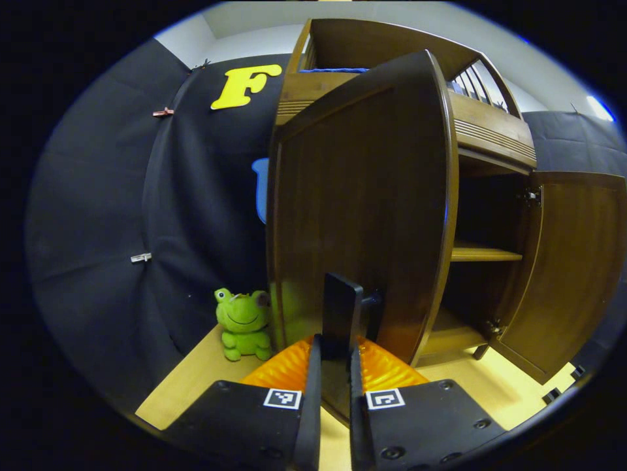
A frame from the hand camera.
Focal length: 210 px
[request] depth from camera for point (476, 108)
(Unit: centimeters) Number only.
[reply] 24.8
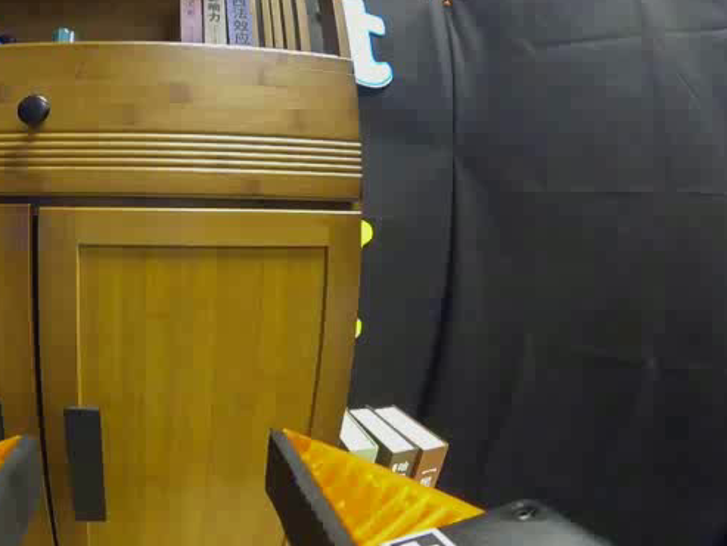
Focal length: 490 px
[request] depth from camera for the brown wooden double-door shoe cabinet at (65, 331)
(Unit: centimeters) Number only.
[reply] 31.3
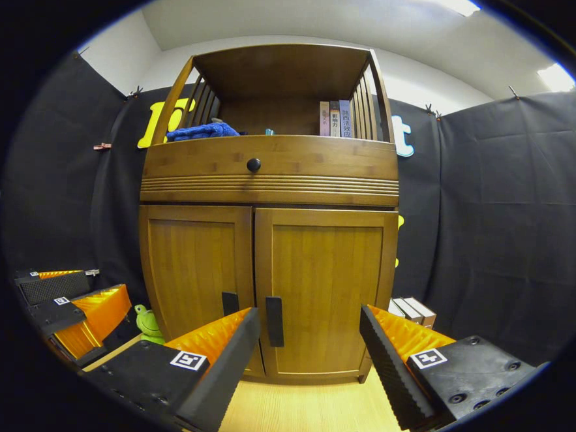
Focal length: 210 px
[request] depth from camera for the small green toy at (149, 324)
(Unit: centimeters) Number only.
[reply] 46.3
